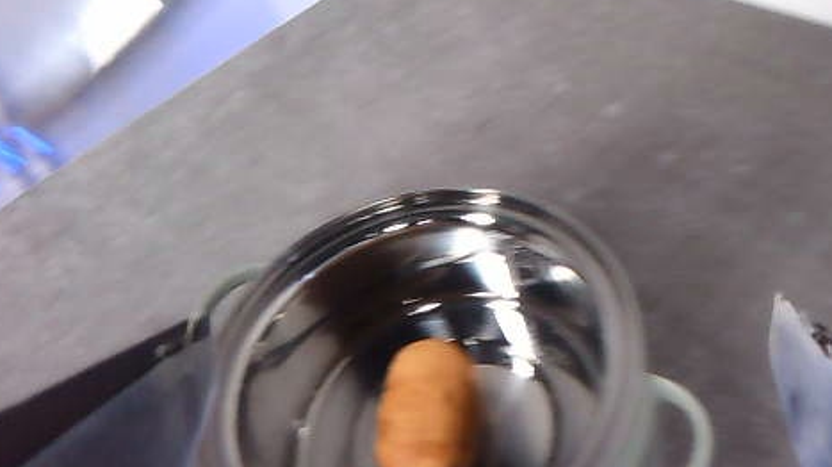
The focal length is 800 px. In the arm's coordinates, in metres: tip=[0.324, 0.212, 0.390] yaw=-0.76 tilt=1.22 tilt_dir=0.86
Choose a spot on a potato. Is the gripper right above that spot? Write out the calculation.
Potato: at (426, 419)
Where the gripper would land: below the image
Offset right in the image ~ -0.073 m
Offset up in the image ~ 0.154 m
Image right, in the arm's axes = (cos(yaw), sin(yaw)) = (cos(-0.76), sin(-0.76)) = (0.725, -0.689)
Image up, in the arm's axes = (-sin(yaw), cos(yaw)) = (0.689, 0.725)
Move = offset right * image right + offset up * image up = -0.073 * (0.725, -0.689) + 0.154 * (0.689, 0.725) = (0.053, 0.162) m
New position = tip + move = (0.324, 0.212) + (0.053, 0.162) = (0.377, 0.374) m
Distance to move = sqrt(0.053**2 + 0.162**2) = 0.170 m
Lined up (within 0.02 m)? 0.170 >= 0.02, so no
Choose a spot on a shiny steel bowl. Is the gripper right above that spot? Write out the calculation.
Shiny steel bowl: at (344, 343)
Where the gripper would land: below the image
Offset right in the image ~ -0.141 m
Offset up in the image ~ 0.238 m
Image right, in the arm's axes = (cos(yaw), sin(yaw)) = (cos(-0.76), sin(-0.76)) = (0.725, -0.689)
Image up, in the arm's axes = (-sin(yaw), cos(yaw)) = (0.689, 0.725)
Move = offset right * image right + offset up * image up = -0.141 * (0.725, -0.689) + 0.238 * (0.689, 0.725) = (0.062, 0.270) m
New position = tip + move = (0.324, 0.212) + (0.062, 0.270) = (0.386, 0.482) m
Distance to move = sqrt(0.062**2 + 0.270**2) = 0.277 m
Lined up (within 0.02 m)? 0.277 >= 0.02, so no
